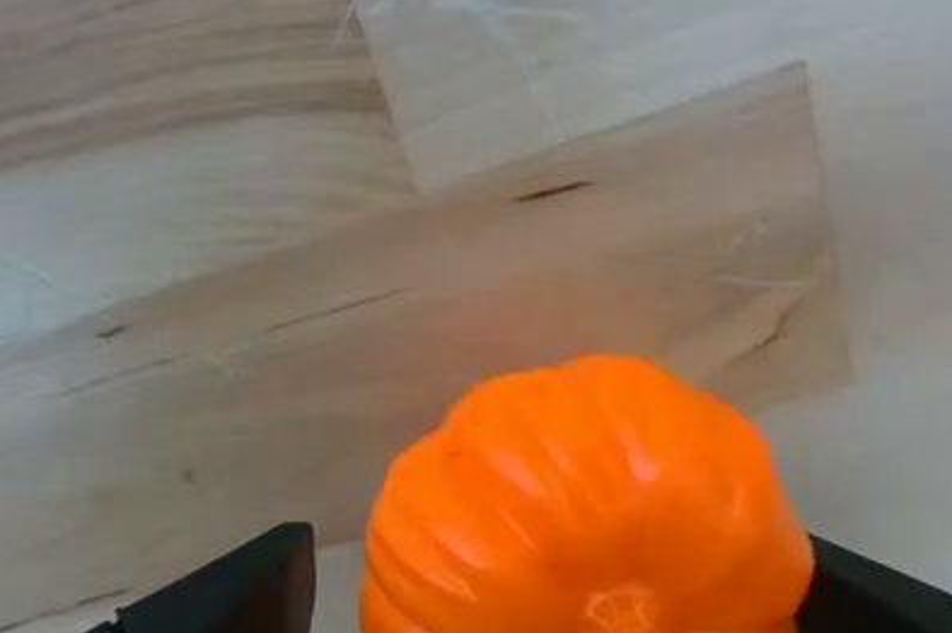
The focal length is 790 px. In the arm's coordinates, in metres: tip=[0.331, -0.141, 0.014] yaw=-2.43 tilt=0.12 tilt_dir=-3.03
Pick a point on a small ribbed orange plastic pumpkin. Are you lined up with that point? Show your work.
Small ribbed orange plastic pumpkin: pixel (588, 573)
Going straight down, the gripper lands at: (540, 556)
Gap right in the image ≈ 0.000 m
Gap up in the image ≈ 0.015 m (measured parallel to the ground, though from here the point appears below the landing spot)
Image right, in the arm's axes = (cos(yaw), sin(yaw)) = (cos(-2.43), sin(-2.43)) = (-0.757, -0.653)
Image up, in the arm's axes = (-sin(yaw), cos(yaw)) = (0.653, -0.757)
Move = gap right * image right + gap up * image up = 0.000 * (-0.757, -0.653) + 0.015 * (0.653, -0.757) = (0.010, -0.011) m
Goal = tip + move = (0.331, -0.141) + (0.010, -0.011) = (0.341, -0.152) m
Length of the move = sqrt(0.010^2 + (-0.011)^2) = 0.015 m
Lined up (within 0.02 m)? 0.015 < 0.02, so yes
